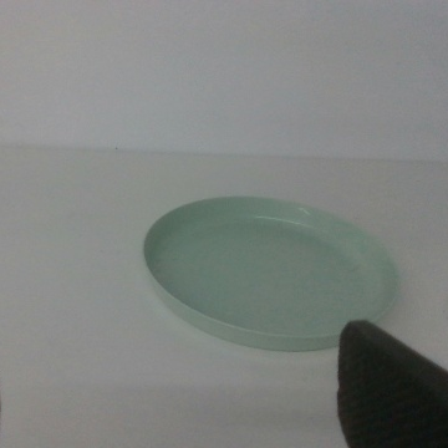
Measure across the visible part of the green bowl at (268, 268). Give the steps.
Real span: about 18.0 cm
Opposite edges: (143, 251), (393, 296)
Apparent span = sqrt((393 - 143)^2 + (296 - 251)^2) = 254 px
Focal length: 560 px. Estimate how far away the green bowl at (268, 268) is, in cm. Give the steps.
Distance from the camera = focal length * real span / apparent span = 560 * 18.0 / 254 = 39.7 cm
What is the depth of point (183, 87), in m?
0.590
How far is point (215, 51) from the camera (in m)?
0.572
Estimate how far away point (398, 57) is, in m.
0.578
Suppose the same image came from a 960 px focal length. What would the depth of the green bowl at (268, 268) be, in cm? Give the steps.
Distance from the camera = focal length * real span / apparent span = 960 * 18.0 / 254 = 68.0 cm
